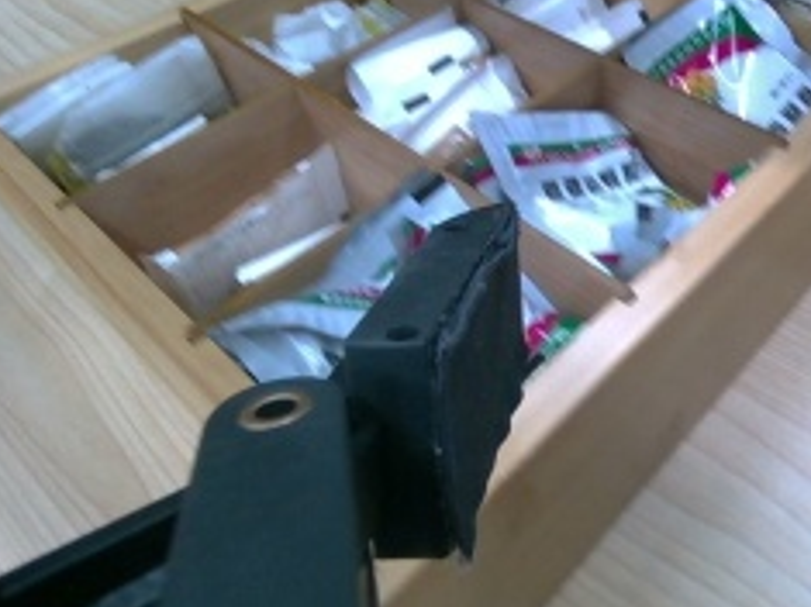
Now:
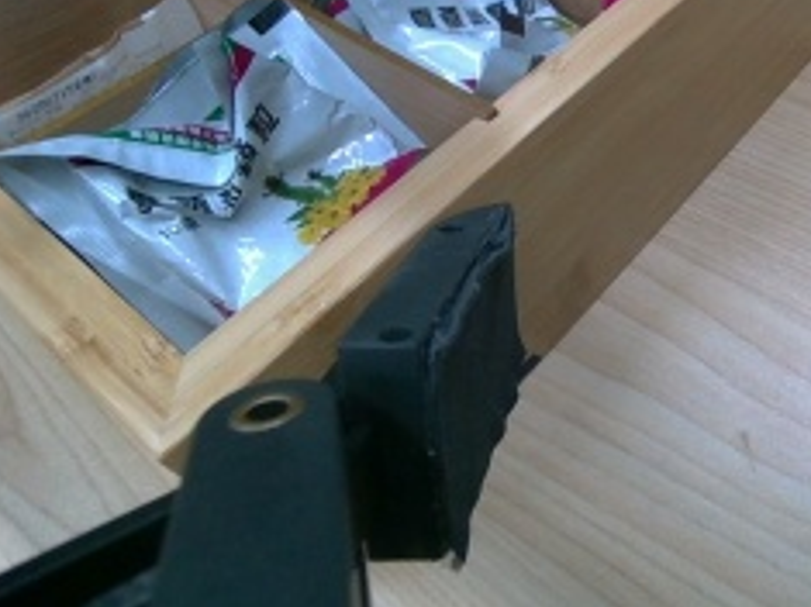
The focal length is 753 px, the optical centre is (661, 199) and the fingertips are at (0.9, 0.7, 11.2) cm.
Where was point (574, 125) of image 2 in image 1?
[693, 303]
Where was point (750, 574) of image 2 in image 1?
out of view
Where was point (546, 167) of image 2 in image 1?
[669, 339]
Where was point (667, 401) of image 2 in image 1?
[751, 544]
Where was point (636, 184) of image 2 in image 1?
[728, 341]
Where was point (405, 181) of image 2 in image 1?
[560, 356]
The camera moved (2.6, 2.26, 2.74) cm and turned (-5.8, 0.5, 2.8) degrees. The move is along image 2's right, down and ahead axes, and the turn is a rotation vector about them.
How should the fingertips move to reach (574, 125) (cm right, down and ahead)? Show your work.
In image 1: (693, 303)
Lens distortion: small
Corrected for the turn = (693, 303) rotated by (5.8, -0.5, -2.8) degrees = (689, 225)
Parallax in x = 689 - 574 = 115 px
Pixels from centre = 689 - 661 = 28 px
Depth = (focal length * move right - pixels from centre * move ahead) / parallax = (753 * 2.6 - 28 * 2.74) / 115 = (1957.8 - 76.72) / 115 = 1881.08 / 115 = 16.4 cm
Right of the camera = (x - centre x) * depth / focal length = (574 - 661) * 16.4 / 753 = -1.9 cm
Down from the camera = (y - centre y) * depth / focal length = (125 - 199) * 16.4 / 753 = -1.6 cm
From the fingertips = (right, down, depth) - fingertips = (-1.9, -1.6, 16.4) - (0.9, 0.7, 11.2) = (-2.8, -2.3, 5.2) cm
Between the fingers? no
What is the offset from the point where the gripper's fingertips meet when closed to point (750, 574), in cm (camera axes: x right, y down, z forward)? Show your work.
In image 1: out of view, so can't triangulate
Depth: about 16.4 cm
Right of the camera = (x - centre x) * depth / focal length = (750 - 661) * 16.4 / 753 = 1.9 cm
Down from the camera = (y - centre y) * depth / focal length = (574 - 199) * 16.4 / 753 = 8.2 cm
From the fingertips = (right, down, depth) - fingertips = (1.9, 8.2, 16.4) - (0.9, 0.7, 11.2) = (1.0, 7.5, 5.2) cm
Between the fingers? no
